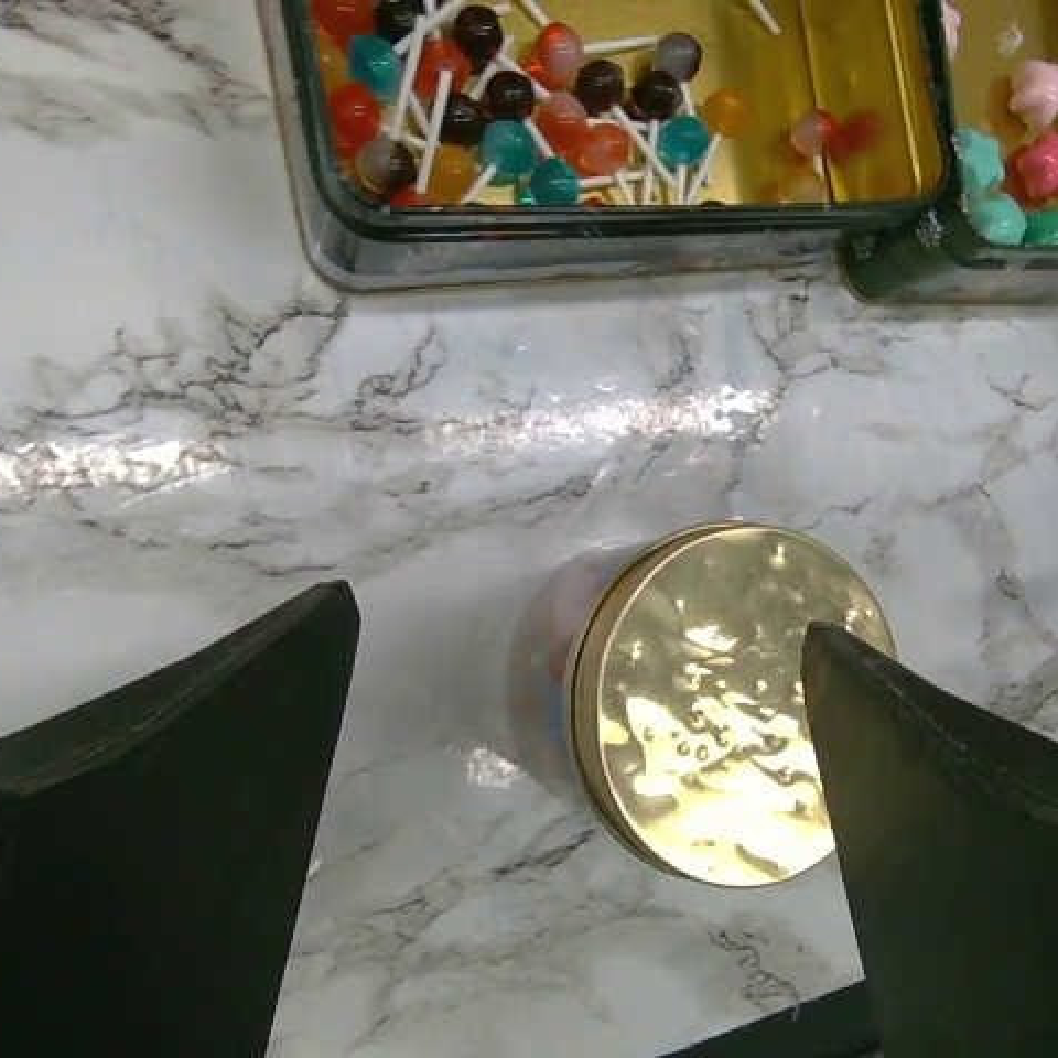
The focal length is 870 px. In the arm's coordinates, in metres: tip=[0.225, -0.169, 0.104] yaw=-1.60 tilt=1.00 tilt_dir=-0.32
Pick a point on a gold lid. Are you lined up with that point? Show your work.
Gold lid: pixel (697, 759)
Where the gripper would land if lowered vertically: (445, 630)
Error right in the picture ≈ 0.040 m
Error up in the picture ≈ -0.027 m
Picture right, in the arm's axes = (cos(yaw), sin(yaw)) = (cos(-1.60), sin(-1.60)) = (-0.029, -1.000)
Picture up, in the arm's axes = (-sin(yaw), cos(yaw)) = (1.000, -0.029)
Move = error right × picture right + error up × picture up = 0.040 × (-0.029, -1.000) + (-0.027) × (1.000, -0.029) = (-0.028, -0.039) m
Target = tip + move = (0.225, -0.169) + (-0.028, -0.039) = (0.197, -0.208) m
Length of the move = √((-0.028)² + (-0.039)²) = 0.048 m
Lined up (within 0.02 m)? 0.048 ≥ 0.02, so no
